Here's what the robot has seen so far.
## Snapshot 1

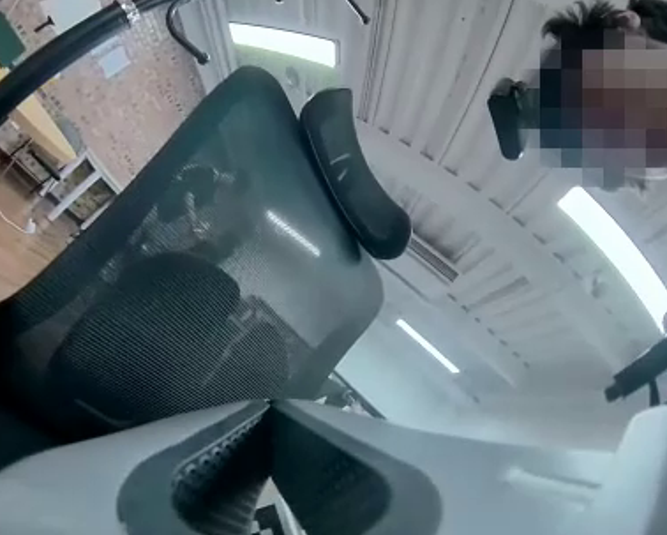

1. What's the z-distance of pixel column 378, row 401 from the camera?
3.92m
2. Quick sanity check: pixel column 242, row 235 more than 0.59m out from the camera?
No
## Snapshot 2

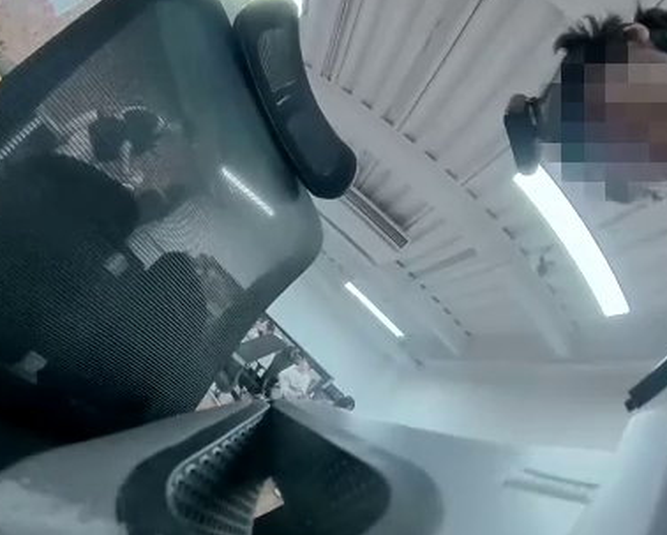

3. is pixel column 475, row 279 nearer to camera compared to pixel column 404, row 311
Yes
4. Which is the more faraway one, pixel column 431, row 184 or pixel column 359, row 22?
Pixel column 431, row 184
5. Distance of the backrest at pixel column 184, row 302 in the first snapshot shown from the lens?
0.25m
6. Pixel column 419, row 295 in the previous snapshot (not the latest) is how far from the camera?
3.35m
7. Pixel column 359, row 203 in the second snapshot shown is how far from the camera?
2.78m
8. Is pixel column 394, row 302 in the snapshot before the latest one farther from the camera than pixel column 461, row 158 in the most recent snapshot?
Yes
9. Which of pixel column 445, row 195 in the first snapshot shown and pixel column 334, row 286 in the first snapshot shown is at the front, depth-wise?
Pixel column 334, row 286 in the first snapshot shown
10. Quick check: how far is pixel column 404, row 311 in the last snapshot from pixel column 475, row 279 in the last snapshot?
1.19m
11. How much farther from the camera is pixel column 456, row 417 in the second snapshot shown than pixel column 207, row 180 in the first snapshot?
2.81m
